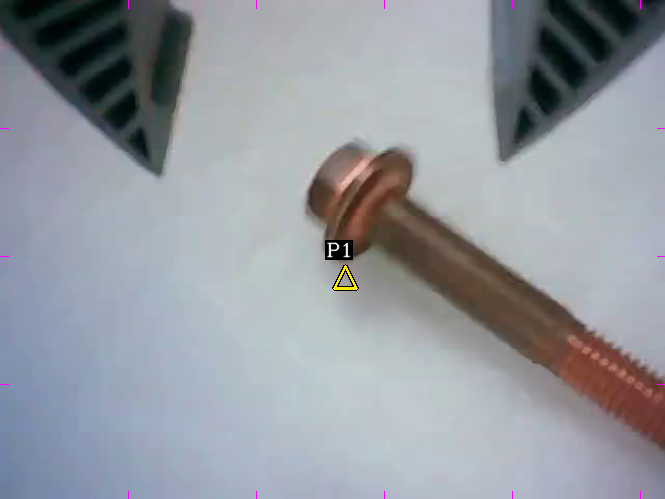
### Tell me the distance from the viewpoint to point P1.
21.2 cm.

